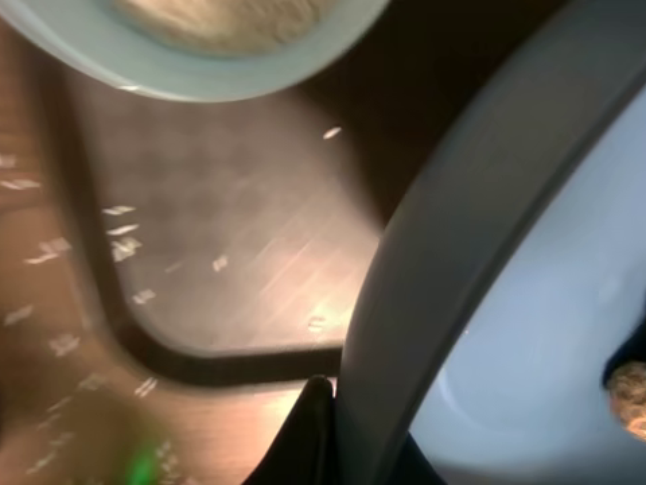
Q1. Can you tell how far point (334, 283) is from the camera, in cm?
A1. About 20.2 cm

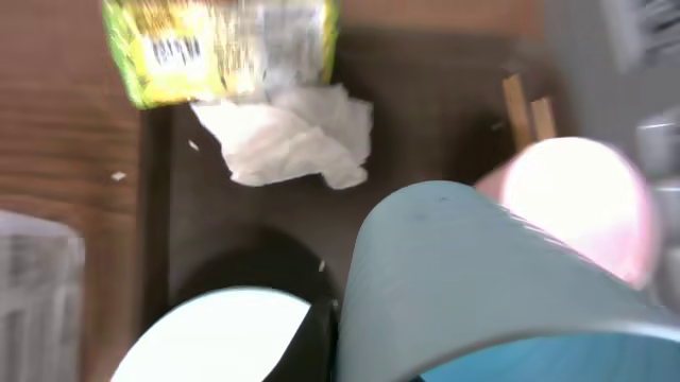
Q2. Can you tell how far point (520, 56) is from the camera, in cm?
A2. About 27.2 cm

